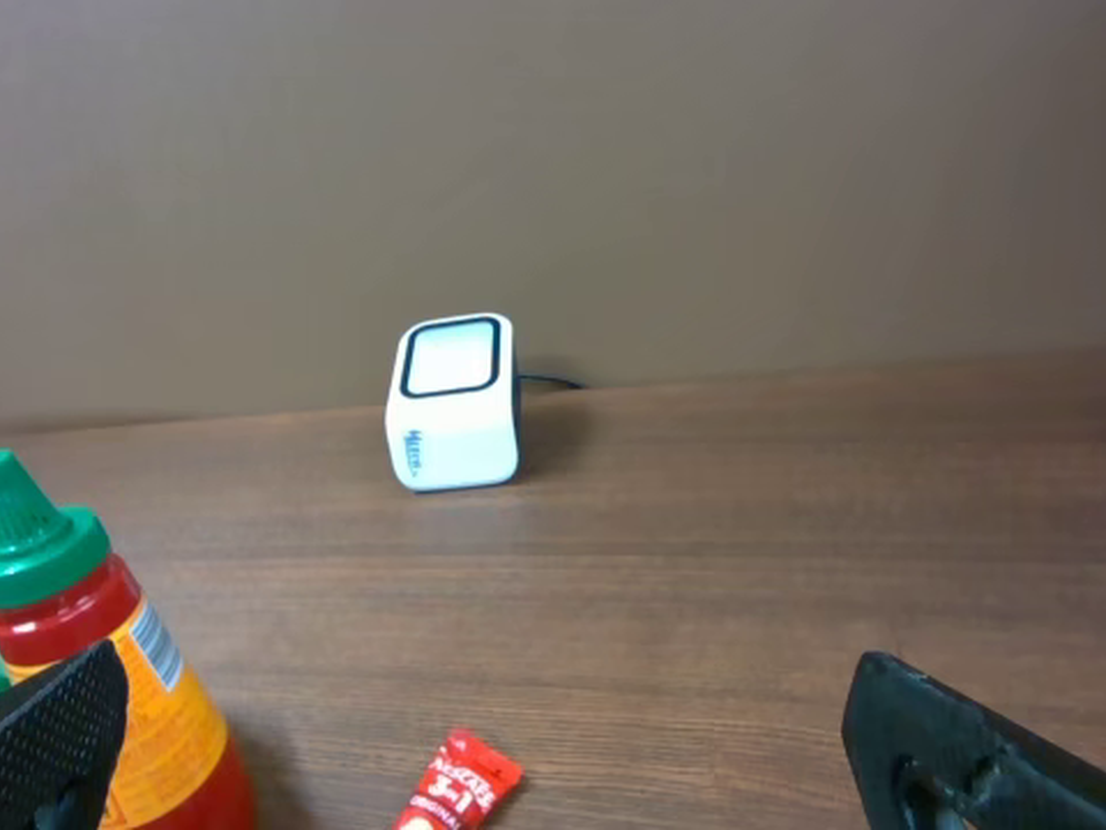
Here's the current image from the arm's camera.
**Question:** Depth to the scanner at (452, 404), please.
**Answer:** The scanner at (452, 404) sits about 0.508m away.

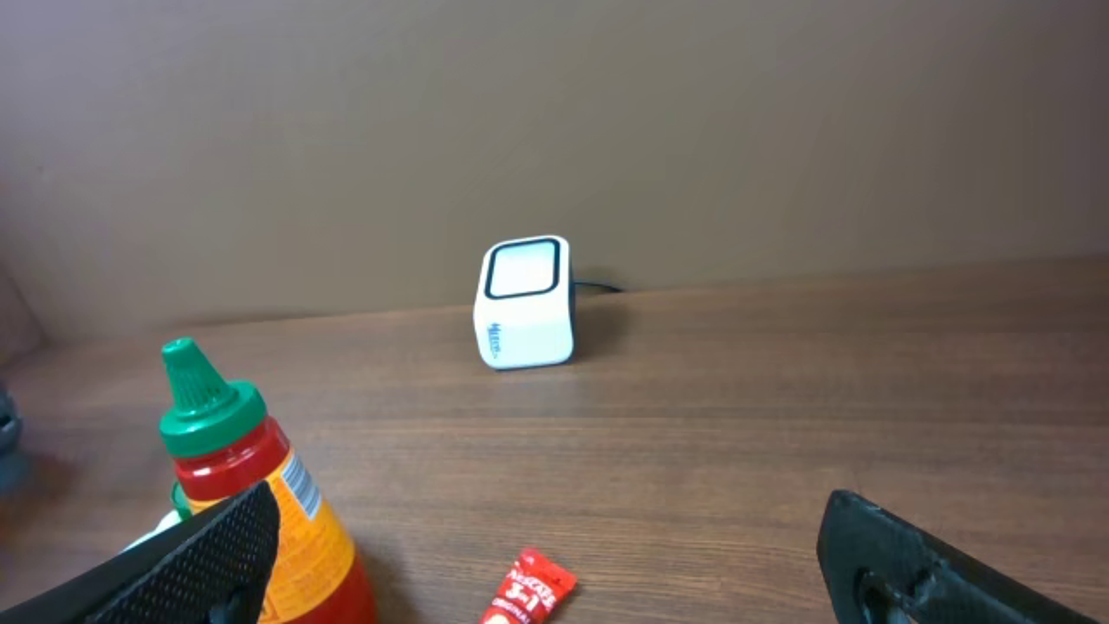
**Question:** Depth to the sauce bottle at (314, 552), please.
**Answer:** The sauce bottle at (314, 552) sits about 0.256m away.

